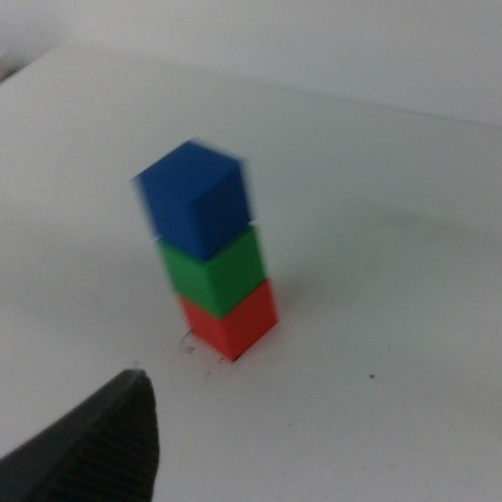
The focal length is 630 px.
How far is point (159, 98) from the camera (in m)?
0.769
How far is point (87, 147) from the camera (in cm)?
70.7
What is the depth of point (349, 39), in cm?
68.4
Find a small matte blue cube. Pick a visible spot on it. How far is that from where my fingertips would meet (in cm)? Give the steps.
Where the fingertips would meet: at (343, 424), depth ~ 11.9 cm
Small matte blue cube: at (191, 183), depth ~ 38.8 cm
Forward = object depth - fingertip depth = 38.8 - 11.9 = 26.9 cm
Right of the fingertips ~ -7.7 cm
Down from the fingertips ~ -7.6 cm
Straight-line distance = sqrt(forward**2 + right**2 + down**2) = sqrt(26.9**2 + (-7.7)**2 + (-7.6)**2) = 29.0 cm
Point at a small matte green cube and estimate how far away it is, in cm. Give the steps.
Position in the image: (216, 280)
Opposite edges: (172, 282), (263, 267)
Size in the image = sqrt((263 - 172)**2 + (282 - 267)**2) = 92 px
Physical size ~ 6.5 cm
Distance from the camera = focal length * physical size / size in the image = 630 * 6.5 / 92 = 44.5 cm
